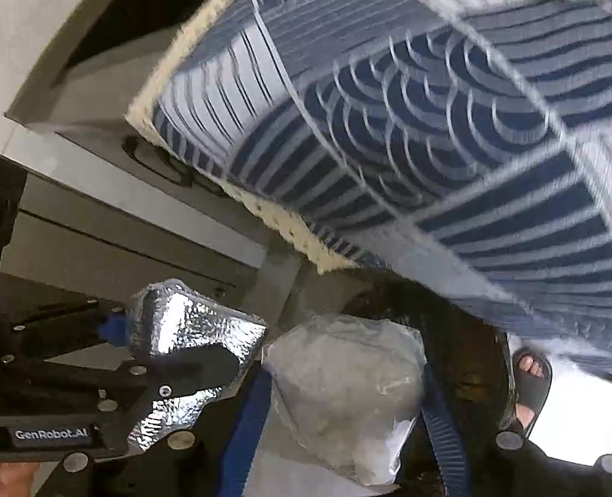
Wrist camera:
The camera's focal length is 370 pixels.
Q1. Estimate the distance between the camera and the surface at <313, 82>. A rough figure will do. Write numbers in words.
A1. fourteen centimetres

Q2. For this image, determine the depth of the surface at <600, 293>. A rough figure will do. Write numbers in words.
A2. ten centimetres

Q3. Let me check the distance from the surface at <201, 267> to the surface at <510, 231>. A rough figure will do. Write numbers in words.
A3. ninety-four centimetres

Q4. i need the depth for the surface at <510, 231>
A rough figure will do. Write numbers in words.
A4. eleven centimetres

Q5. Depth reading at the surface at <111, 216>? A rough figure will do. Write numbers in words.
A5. seventy-two centimetres

